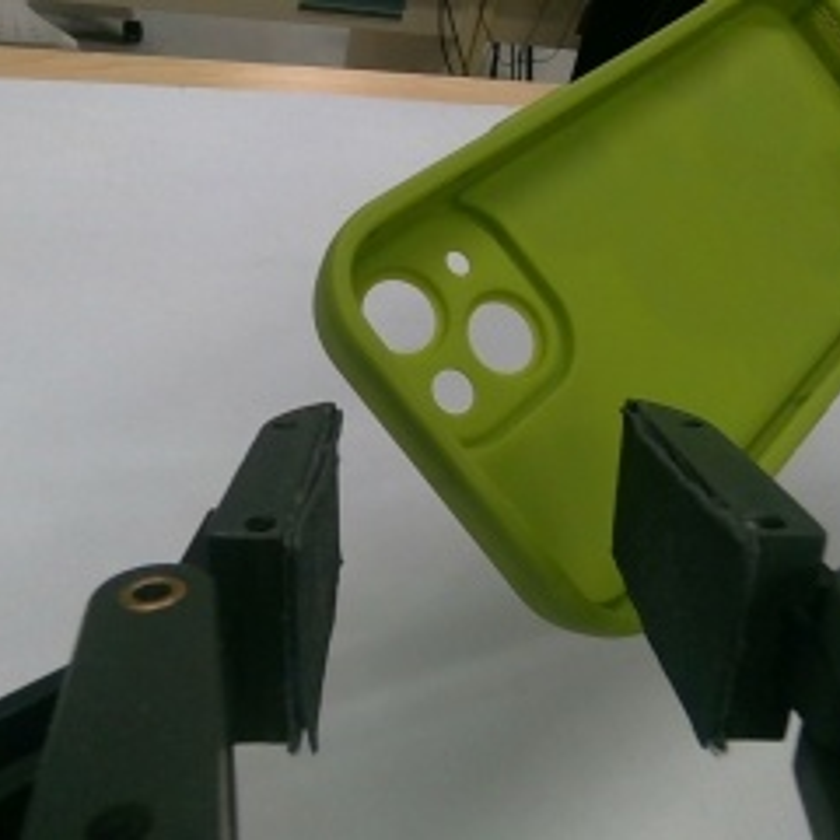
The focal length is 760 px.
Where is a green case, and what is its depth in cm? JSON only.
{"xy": [673, 246], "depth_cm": 14.4}
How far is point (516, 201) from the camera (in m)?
0.13
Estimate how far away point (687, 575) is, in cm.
8.0
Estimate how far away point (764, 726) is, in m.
0.07
